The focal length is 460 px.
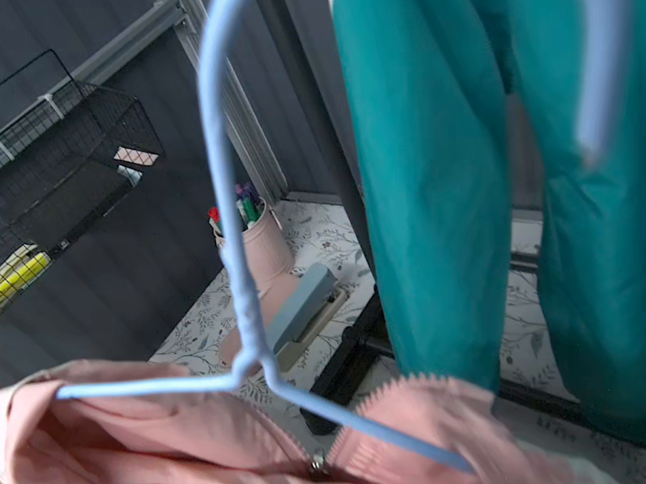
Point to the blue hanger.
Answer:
(222, 179)

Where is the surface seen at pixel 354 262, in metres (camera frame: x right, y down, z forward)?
(0.045, 0.032, 0.727)

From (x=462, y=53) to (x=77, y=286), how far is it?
667 mm

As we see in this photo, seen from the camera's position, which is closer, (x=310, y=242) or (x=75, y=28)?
(x=75, y=28)

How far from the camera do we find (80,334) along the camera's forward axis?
0.69 metres

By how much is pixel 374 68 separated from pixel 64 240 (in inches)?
18.73

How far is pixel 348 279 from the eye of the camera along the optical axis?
70.4 cm

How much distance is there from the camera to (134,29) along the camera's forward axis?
708 mm

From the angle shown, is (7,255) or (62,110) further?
(62,110)

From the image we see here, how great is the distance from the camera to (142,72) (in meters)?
0.74

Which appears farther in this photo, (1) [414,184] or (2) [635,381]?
(2) [635,381]

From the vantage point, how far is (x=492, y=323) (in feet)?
0.83

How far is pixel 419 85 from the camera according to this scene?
0.643 ft

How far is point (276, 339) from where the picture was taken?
59.5 centimetres

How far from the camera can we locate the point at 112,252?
72.2cm

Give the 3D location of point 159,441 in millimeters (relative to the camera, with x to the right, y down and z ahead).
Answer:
(-67, 76, 172)

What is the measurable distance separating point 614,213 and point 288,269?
55.9 centimetres

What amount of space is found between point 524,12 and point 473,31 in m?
0.02
